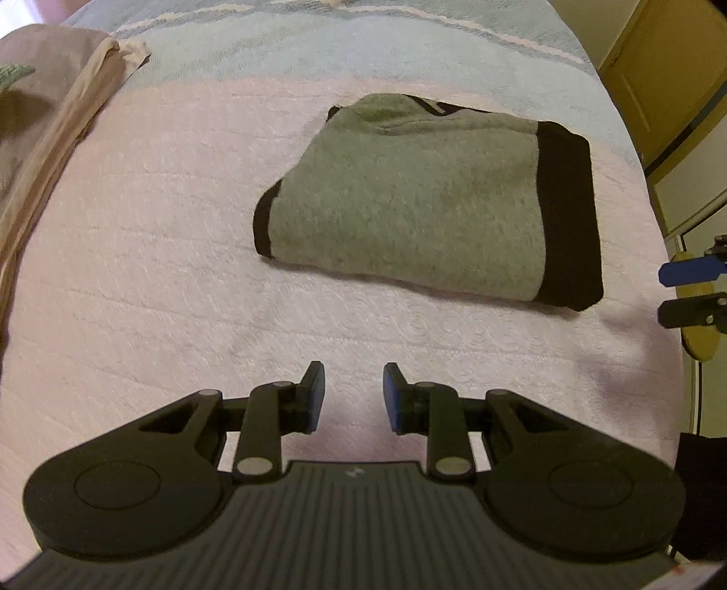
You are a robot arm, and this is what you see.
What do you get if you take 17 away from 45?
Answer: Taking 17 away from 45 leaves 28.
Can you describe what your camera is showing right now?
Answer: I'm looking down past my black gripper at a pale pink bedspread or blanket with a folded grey-green cloth with dark edges lying on it, and a yellowish wooden surface off to the right.
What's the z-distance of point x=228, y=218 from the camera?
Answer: 302 millimetres
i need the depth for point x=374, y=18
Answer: 446 millimetres
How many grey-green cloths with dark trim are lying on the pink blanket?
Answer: There is one.
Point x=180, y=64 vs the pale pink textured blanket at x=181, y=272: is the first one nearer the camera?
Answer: no
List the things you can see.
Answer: I can see a grey-green cloth with dark trim, a pale pink and blue-grey blanket, a brownish fabric item at the left, part of some yellowish wooden furniture, part of a blue and black object at the right edge, and my own black gripper.
